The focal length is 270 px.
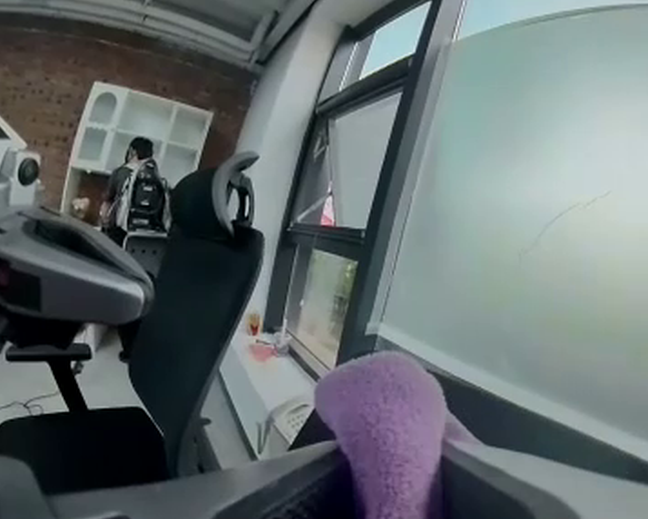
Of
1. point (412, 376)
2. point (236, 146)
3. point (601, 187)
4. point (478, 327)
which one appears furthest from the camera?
point (236, 146)

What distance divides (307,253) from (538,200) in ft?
4.41

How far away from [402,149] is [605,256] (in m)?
0.76

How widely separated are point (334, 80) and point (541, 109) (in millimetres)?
1485

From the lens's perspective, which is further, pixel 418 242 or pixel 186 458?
pixel 418 242

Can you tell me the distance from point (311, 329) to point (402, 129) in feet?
3.88

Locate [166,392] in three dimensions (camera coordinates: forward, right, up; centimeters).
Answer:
(46.7, -30.9, -23.4)

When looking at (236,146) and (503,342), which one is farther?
(236,146)

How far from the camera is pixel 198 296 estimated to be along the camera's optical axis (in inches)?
19.79

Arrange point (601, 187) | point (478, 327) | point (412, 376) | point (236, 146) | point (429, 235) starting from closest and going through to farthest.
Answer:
point (412, 376)
point (601, 187)
point (478, 327)
point (429, 235)
point (236, 146)

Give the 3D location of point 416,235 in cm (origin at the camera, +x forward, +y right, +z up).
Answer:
(96.8, 33.4, 9.7)

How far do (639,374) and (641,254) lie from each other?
268 mm

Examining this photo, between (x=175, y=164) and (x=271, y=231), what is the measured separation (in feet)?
3.77

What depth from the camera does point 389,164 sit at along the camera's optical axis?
39.09 inches

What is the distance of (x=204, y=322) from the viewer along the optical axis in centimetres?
45.7

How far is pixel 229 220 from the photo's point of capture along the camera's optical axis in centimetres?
47.0

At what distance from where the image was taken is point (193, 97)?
2362 mm

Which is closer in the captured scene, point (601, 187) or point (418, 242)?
point (601, 187)

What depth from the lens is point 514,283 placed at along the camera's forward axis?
606 mm

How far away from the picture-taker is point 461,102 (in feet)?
2.89

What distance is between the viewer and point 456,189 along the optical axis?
2.763 ft

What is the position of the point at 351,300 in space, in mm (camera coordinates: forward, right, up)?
(1027, 100, -153)

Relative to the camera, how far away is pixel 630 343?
0.33 m
